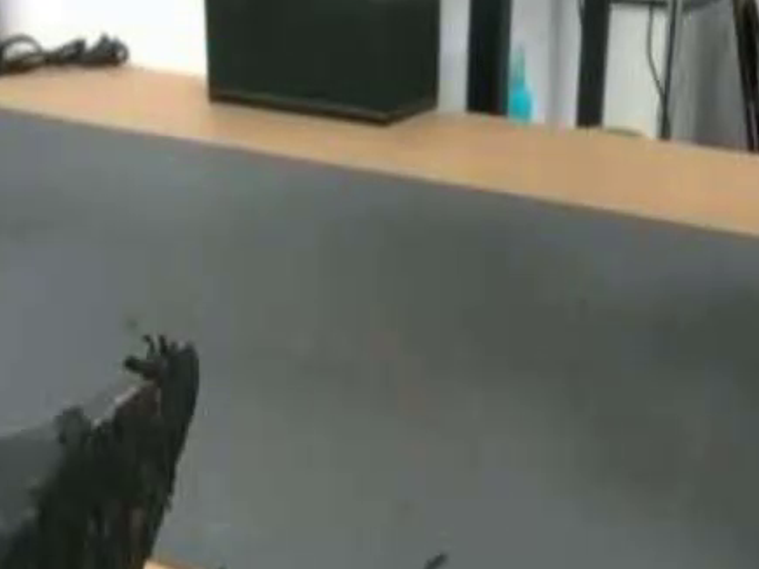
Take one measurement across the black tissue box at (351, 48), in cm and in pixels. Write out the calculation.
Physical size ≈ 23.1 cm
Edge pixels: (206, 43), (438, 51)
Size in the image = √((438 - 206)² + (51 - 43)²) = 232 px
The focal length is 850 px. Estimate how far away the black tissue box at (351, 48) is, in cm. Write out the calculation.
Distance = focal length × physical size / size in the image = 850 × 23.1 / 232 = 84.6 cm
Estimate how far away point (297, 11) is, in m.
0.80
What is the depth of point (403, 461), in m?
0.32
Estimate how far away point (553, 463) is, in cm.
32.6
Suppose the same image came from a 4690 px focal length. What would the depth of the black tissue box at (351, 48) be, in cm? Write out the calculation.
Distance = focal length × physical size / size in the image = 4690 × 23.1 / 232 = 467.0 cm
